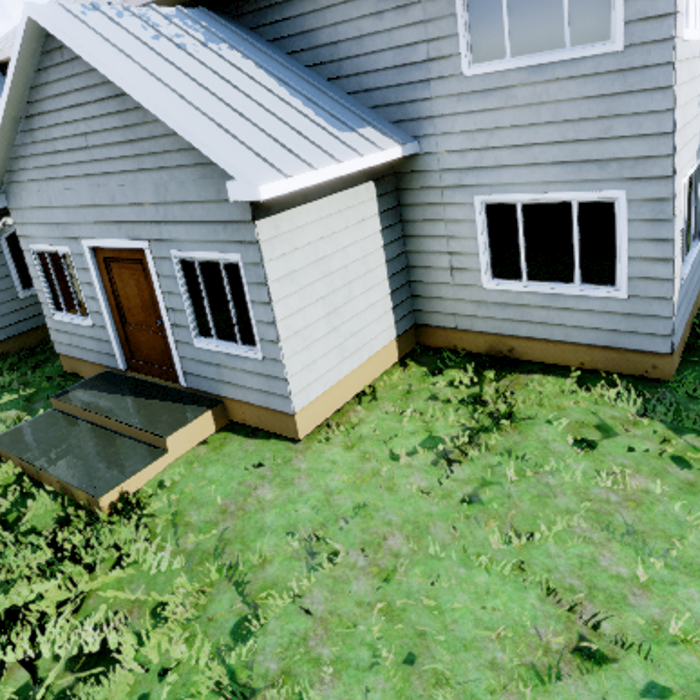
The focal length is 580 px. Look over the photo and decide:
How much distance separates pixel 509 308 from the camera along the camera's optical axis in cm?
839

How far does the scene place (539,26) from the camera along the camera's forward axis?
653 centimetres

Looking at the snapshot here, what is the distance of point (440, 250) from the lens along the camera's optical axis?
864 cm

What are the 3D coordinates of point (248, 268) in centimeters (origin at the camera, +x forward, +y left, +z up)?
(685, 120, 100)

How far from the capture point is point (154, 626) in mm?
5596

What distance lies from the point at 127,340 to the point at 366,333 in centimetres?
390

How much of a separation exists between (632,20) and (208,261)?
569 cm

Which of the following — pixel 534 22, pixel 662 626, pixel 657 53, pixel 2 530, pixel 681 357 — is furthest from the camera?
pixel 681 357

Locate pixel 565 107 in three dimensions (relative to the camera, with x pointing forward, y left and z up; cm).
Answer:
(673, -265, 299)

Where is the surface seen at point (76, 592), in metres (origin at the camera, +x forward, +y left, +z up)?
(6.02, 2.64, -2.29)

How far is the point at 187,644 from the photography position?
5.32 meters

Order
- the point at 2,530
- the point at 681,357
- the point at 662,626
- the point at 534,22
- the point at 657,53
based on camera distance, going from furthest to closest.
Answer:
the point at 681,357
the point at 2,530
the point at 534,22
the point at 657,53
the point at 662,626

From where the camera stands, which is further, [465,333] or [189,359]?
[465,333]

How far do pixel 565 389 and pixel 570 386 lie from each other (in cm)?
18

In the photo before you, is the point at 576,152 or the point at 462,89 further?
the point at 462,89

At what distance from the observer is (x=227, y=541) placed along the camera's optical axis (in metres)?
6.32

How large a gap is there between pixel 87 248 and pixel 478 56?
6.37m

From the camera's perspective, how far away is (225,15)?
901 centimetres

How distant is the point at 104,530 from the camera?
22.9 feet

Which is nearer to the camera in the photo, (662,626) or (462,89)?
(662,626)

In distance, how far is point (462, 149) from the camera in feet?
25.4

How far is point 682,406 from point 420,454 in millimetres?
3236

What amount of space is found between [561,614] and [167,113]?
6127 mm
